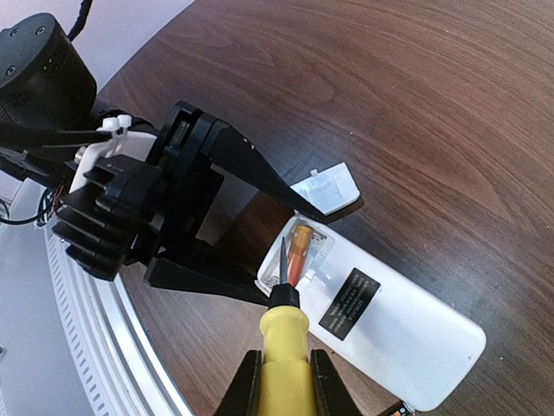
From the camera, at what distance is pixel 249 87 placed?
0.294 meters

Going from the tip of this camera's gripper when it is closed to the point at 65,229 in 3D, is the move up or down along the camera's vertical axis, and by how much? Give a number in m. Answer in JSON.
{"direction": "up", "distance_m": 0.048}

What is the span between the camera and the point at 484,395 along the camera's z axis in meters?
0.125

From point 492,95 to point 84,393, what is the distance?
19.63 inches

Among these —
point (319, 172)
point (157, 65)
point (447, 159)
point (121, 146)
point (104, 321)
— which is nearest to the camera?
point (121, 146)

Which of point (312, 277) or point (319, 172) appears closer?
point (312, 277)

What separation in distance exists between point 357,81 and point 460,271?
0.184 meters

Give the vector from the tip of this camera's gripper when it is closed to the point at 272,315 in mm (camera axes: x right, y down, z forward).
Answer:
(-5, -15, 10)

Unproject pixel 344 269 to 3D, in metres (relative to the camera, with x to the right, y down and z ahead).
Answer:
(0.033, 0.033, 0.149)

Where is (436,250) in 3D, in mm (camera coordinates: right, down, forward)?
(102, 29, 173)

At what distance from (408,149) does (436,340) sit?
0.140 m

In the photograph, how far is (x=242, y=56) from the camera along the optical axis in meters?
0.322

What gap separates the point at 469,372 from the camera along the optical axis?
13.5cm

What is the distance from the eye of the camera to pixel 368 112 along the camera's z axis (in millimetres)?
230

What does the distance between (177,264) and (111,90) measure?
0.461 meters

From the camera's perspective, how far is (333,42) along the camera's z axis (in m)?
0.277

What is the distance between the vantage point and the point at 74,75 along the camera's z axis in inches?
4.80

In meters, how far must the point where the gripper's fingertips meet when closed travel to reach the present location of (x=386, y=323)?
0.065

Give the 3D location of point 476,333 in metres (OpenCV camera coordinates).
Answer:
(0.094, 0.061, 0.111)

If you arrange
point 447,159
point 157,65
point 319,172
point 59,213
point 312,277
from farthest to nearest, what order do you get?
point 157,65 → point 319,172 → point 447,159 → point 312,277 → point 59,213

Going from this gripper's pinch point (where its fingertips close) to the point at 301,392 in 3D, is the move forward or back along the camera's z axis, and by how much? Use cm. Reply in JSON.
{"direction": "back", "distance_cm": 2.7}

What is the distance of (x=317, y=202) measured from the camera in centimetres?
21.3

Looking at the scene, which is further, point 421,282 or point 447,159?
point 447,159

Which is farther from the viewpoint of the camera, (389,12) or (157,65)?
(157,65)

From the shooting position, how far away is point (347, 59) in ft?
0.855

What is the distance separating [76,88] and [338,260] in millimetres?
174

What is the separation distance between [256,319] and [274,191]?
0.101 m
